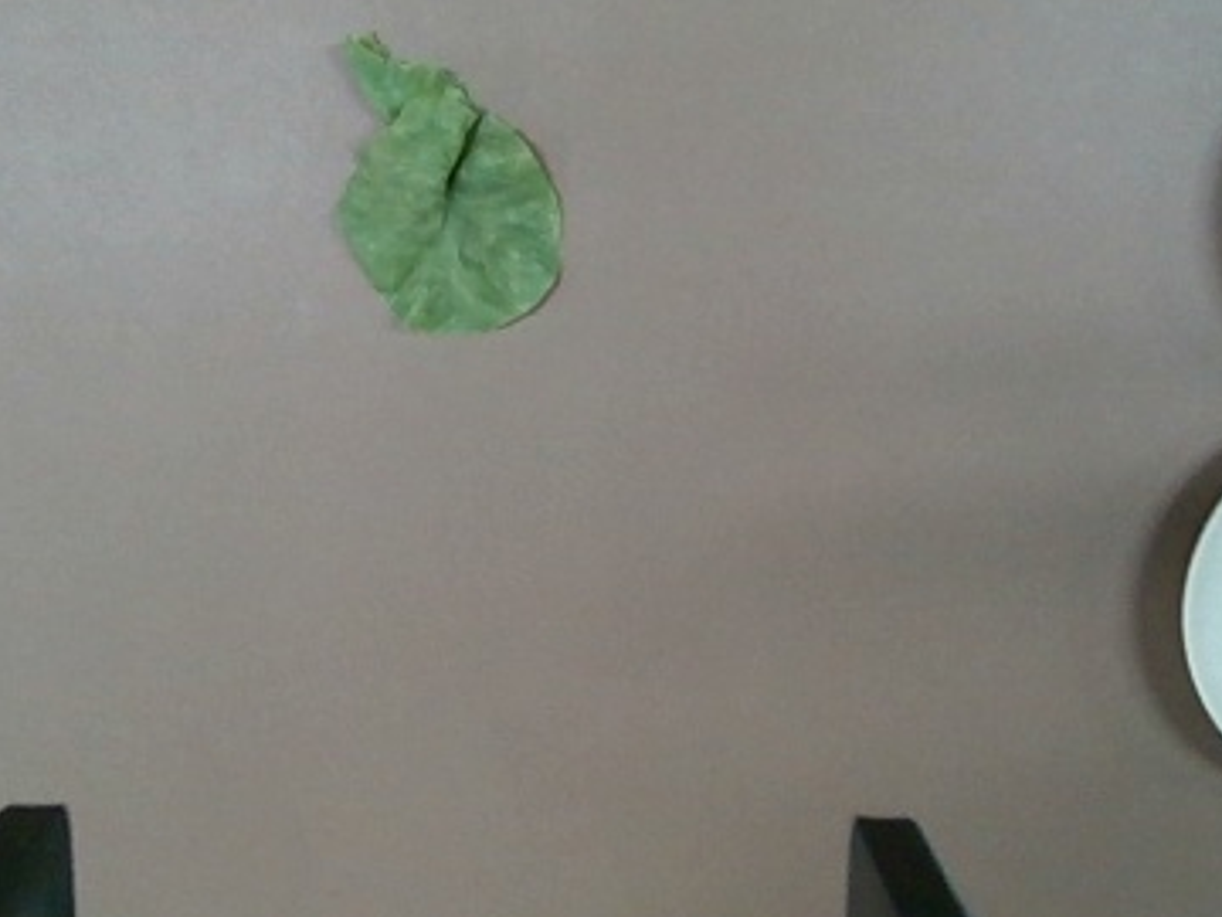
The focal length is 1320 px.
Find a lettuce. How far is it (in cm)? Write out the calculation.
Pixel: (449, 205)
Endpoints: (449, 76), (449, 331)
Size in pixels = 331 - 76 = 255 px
Physical size ≈ 12.1 cm
Depth = focal length * physical size / size in pixels = 1320 * 12.1 / 255 = 62.6 cm
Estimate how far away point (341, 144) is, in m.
0.632
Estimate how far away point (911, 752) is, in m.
0.665
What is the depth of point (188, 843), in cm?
68.0
